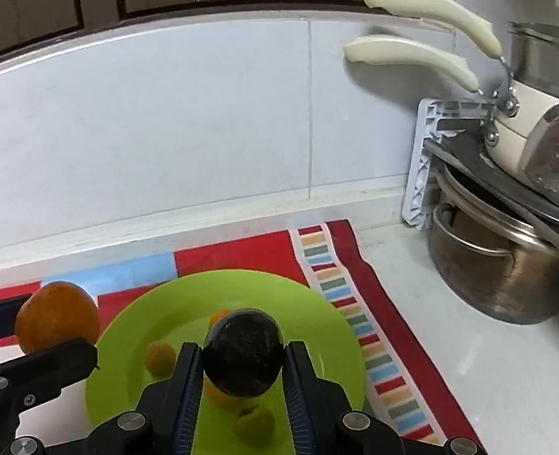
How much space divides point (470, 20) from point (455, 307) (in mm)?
268

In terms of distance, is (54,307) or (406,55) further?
(406,55)

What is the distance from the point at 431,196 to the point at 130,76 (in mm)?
348

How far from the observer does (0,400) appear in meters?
0.075

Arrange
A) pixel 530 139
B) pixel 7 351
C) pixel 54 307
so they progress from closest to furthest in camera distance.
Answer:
1. pixel 54 307
2. pixel 530 139
3. pixel 7 351

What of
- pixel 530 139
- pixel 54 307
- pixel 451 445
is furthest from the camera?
pixel 530 139

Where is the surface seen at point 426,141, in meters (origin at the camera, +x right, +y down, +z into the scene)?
(0.158, -0.093, 0.360)

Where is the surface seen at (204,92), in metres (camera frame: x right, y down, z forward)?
(-0.066, -0.124, 0.313)

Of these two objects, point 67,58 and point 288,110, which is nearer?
point 67,58

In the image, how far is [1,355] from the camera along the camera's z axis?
0.266 meters

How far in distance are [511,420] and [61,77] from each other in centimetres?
48.0

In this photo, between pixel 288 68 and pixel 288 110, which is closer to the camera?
pixel 288 68

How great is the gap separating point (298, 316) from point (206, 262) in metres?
0.116

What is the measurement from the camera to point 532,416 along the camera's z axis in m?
0.221

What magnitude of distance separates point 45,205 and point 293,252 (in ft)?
0.874

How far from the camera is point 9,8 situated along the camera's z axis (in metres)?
0.246

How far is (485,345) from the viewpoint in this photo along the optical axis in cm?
28.9

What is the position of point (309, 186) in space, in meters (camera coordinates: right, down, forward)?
(0.034, -0.045, 0.404)

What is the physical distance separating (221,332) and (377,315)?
247 millimetres

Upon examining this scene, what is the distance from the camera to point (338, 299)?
1.121ft

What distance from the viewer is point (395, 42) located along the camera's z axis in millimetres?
282

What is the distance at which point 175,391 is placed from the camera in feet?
0.271

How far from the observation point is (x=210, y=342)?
0.360 ft
